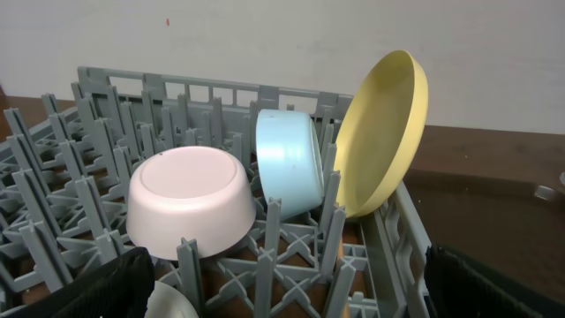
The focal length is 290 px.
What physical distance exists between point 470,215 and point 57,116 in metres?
0.521

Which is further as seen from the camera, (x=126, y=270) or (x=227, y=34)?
(x=227, y=34)

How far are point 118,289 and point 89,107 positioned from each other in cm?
37.9

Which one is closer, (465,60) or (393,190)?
(393,190)

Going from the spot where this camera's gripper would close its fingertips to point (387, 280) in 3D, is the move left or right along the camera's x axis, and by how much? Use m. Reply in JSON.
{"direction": "right", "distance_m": 0.084}

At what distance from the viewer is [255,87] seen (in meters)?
0.453

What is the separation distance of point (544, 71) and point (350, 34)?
0.411 meters

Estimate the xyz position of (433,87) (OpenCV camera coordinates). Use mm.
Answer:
(309, -148, 591)

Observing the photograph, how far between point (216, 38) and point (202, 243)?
431 millimetres

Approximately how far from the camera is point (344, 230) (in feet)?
1.060

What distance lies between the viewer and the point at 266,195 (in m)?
0.253

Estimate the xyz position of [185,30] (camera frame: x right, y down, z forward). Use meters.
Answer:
(-0.183, -0.239, 0.528)

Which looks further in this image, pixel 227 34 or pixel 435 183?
pixel 227 34

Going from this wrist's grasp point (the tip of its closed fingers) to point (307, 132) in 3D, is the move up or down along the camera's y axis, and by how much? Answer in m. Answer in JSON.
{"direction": "up", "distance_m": 0.059}

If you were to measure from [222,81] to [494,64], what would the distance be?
53.5 cm

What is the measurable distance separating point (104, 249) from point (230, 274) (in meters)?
0.103

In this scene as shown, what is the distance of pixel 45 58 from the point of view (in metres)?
0.548

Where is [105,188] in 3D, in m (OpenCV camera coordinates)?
(-0.227, 0.037, 0.360)

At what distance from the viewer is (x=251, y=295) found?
0.823ft

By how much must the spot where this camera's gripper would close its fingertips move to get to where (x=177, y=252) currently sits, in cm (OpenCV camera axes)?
(-6.7, 2.5, 8.7)

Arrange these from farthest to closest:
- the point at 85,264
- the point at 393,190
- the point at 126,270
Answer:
the point at 85,264, the point at 393,190, the point at 126,270

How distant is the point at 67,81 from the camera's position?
0.571 meters

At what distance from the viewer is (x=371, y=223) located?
0.290 meters

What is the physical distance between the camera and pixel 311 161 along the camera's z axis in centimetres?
25.6

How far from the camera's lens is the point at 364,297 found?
263mm

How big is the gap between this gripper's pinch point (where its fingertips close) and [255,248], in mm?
195

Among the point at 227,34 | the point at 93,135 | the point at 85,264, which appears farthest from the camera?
the point at 227,34
